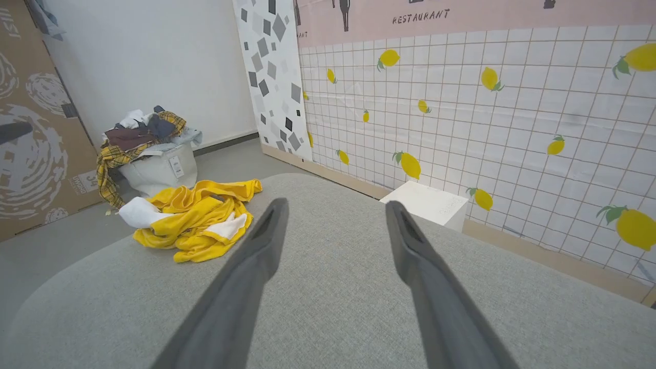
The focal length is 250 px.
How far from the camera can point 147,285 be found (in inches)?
12.13

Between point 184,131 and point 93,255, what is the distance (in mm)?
1084

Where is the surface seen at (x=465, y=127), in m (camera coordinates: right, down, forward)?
(0.396, -0.163, 0.732)

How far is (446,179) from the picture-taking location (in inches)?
32.94

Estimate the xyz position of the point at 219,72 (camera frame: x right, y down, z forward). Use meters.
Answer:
(-0.775, -0.784, 1.759)

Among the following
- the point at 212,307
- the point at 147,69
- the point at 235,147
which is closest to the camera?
the point at 212,307

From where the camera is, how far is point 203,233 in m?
0.335

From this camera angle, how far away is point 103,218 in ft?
4.010

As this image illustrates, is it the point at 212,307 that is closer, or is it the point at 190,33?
the point at 212,307

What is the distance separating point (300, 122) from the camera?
127.7 centimetres

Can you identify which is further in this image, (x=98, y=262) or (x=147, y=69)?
(x=147, y=69)

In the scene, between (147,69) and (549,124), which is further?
(147,69)

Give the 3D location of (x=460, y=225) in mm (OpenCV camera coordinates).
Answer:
(423, 135, 808)

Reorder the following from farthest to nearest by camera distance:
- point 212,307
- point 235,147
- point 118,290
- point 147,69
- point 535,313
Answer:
point 235,147
point 147,69
point 118,290
point 535,313
point 212,307

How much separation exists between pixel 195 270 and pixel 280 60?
1138 mm

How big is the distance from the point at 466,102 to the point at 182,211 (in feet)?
2.431

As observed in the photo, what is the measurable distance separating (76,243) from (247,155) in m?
0.998

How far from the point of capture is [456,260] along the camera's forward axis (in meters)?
0.304

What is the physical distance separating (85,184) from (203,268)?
1.465 metres

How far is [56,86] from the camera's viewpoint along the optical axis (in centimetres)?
106.8

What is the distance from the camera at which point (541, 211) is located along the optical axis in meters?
0.668

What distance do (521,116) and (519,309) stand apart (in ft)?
1.871

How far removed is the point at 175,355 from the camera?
0.165ft
